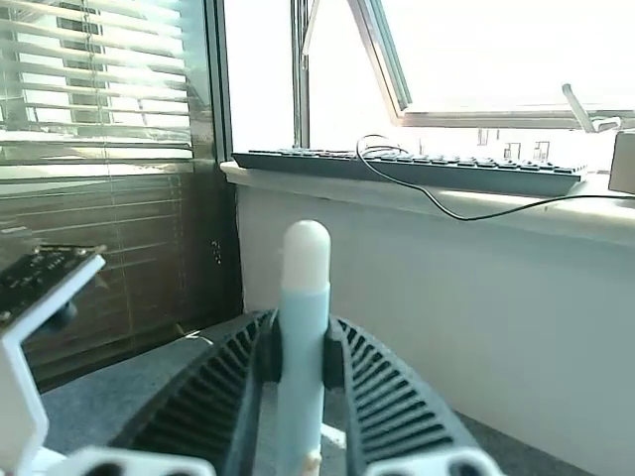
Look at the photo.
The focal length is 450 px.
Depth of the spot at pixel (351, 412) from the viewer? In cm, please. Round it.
about 9 cm
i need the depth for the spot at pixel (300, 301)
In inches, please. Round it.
about 4 in
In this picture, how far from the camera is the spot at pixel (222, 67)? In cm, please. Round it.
about 69 cm
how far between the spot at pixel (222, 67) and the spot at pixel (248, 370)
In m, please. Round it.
about 0.68 m
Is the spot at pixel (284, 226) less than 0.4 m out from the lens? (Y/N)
N
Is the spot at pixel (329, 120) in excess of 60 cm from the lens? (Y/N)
Y
